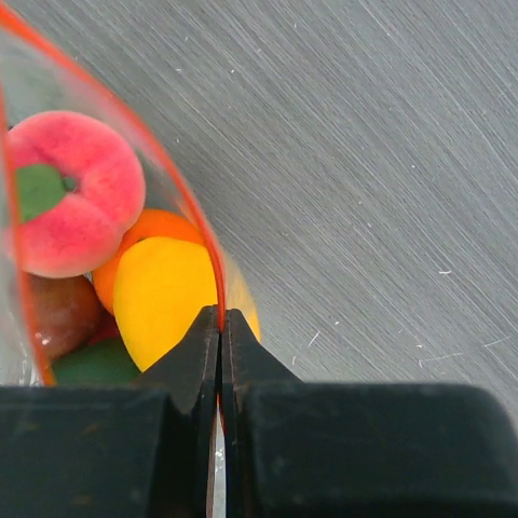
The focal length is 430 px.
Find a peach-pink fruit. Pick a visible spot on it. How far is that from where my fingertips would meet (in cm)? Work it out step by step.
Where the fingertips would meet: pixel (220, 314), depth: about 14.9 cm
Peach-pink fruit: pixel (72, 237), depth: about 20.4 cm
Ahead = object depth - fingertip depth = 20.4 - 14.9 = 5.5 cm
Right of the fingertips: about -7.2 cm
Down from the fingertips: about -3.0 cm
Straight-line distance = sqrt(ahead^2 + right^2 + down^2) = sqrt(5.5^2 + (-7.2)^2 + (-3.0)^2) = 9.5 cm
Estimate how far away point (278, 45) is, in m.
0.339
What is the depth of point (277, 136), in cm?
34.9
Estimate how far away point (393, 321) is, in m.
0.389
